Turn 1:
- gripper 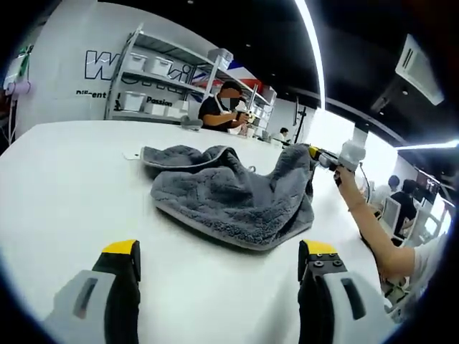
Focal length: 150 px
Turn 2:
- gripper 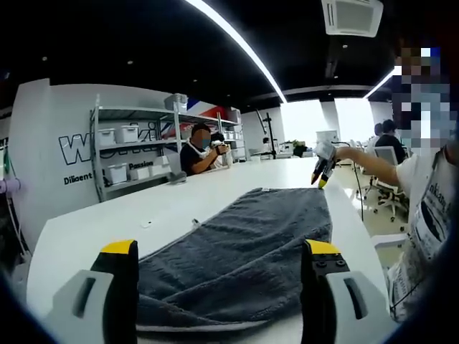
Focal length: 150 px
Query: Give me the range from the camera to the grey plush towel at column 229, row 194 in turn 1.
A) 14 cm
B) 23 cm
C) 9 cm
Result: B)
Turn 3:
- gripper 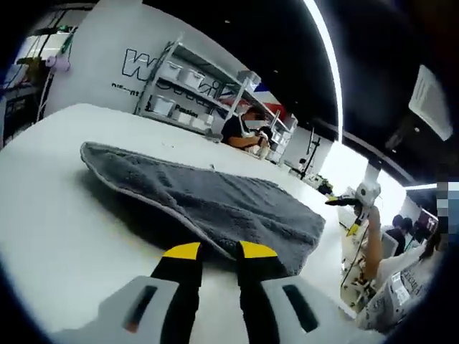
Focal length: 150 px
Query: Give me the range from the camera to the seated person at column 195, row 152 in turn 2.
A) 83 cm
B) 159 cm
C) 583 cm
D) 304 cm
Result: B)
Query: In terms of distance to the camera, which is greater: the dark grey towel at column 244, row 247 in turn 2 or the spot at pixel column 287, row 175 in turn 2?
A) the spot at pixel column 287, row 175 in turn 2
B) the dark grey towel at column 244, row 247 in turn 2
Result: A)
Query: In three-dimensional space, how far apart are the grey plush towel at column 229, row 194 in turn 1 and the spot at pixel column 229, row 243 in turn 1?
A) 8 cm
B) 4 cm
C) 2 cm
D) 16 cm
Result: A)
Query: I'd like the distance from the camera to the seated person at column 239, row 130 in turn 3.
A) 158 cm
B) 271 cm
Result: A)
